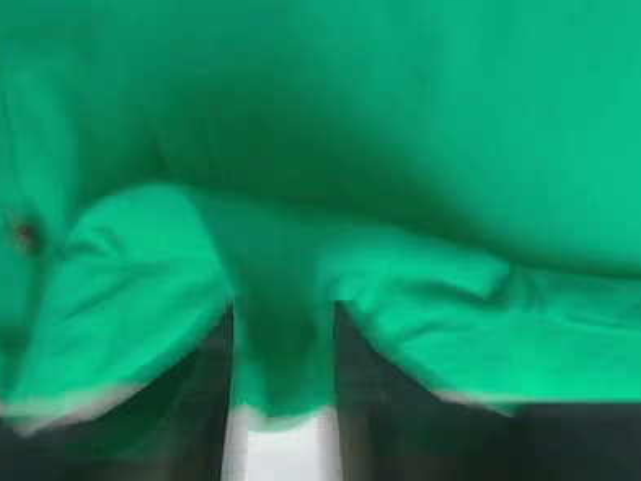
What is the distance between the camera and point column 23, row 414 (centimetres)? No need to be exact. Roughly 29 cm
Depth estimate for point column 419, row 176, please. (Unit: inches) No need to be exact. Roughly 11 in
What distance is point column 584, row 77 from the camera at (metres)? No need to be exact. Roughly 0.27 m
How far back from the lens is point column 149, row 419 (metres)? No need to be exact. Roughly 0.08 m
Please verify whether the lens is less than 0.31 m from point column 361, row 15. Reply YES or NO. YES
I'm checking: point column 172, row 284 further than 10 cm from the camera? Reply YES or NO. YES
